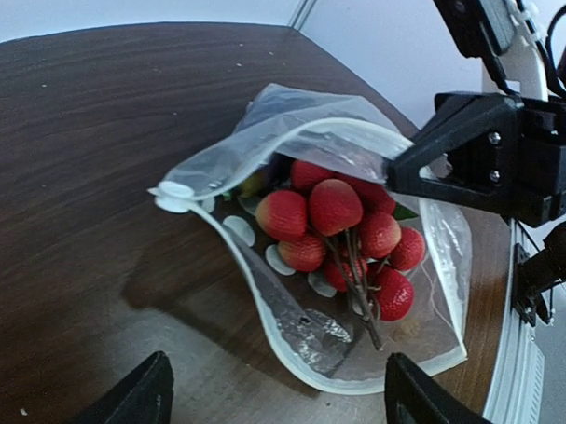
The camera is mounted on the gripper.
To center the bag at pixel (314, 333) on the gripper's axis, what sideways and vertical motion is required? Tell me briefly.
Go 2.7 centimetres right and 8.9 centimetres down.
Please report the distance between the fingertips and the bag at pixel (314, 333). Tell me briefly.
Around 13.8 centimetres, I'd say.
